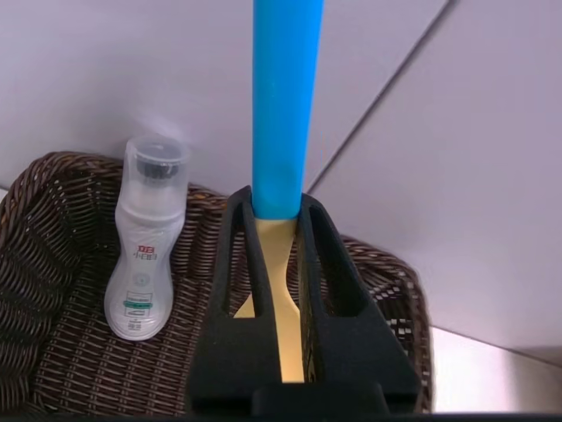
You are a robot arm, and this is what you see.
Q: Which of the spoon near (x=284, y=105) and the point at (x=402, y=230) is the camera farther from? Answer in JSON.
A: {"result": "point at (x=402, y=230)"}
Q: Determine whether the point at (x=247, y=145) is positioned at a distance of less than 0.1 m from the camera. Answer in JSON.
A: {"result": false}
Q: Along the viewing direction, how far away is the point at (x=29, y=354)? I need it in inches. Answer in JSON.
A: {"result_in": 10.1}
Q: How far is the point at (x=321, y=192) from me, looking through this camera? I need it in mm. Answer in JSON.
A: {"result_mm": 261}
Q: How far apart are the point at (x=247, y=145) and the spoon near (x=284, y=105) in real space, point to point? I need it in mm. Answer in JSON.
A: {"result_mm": 140}
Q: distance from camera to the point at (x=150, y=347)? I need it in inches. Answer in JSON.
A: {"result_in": 11.7}
